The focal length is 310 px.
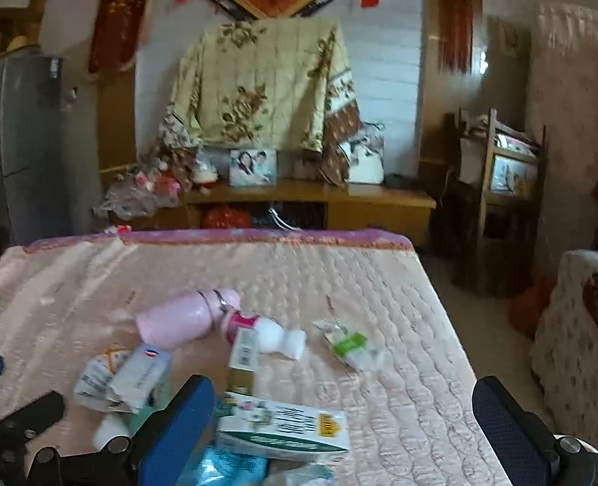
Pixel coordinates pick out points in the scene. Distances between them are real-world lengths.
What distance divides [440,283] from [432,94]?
106.2 cm

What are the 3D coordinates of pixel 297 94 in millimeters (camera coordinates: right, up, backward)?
(-27, 767, -1460)

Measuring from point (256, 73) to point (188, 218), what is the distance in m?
0.82

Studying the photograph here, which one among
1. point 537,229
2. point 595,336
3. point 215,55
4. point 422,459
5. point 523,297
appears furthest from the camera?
point 215,55

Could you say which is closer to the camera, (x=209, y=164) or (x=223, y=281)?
(x=223, y=281)

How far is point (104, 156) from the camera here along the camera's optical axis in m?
1.67

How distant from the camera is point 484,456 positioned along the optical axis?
8.51 inches

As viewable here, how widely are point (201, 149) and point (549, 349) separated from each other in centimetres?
181.4

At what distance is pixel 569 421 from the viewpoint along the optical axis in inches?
19.57

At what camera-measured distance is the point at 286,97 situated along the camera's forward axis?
4.818ft

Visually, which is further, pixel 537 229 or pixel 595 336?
pixel 537 229

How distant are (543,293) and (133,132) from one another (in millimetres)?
2332

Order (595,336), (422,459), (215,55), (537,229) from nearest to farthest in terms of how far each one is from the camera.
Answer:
(422,459)
(595,336)
(537,229)
(215,55)

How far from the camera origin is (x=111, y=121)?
62.59 inches

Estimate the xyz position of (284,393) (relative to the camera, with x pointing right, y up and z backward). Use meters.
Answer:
(-0.020, -0.173, -0.328)

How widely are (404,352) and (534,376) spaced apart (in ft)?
2.79

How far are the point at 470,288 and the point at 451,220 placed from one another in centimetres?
41.5

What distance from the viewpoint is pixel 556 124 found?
1.08 metres

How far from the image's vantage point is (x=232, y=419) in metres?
0.23

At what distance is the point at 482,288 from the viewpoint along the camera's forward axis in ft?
4.22

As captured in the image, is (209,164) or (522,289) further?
(209,164)

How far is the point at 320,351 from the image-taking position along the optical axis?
0.40m

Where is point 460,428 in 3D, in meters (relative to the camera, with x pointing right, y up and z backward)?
(0.174, -0.200, -0.256)
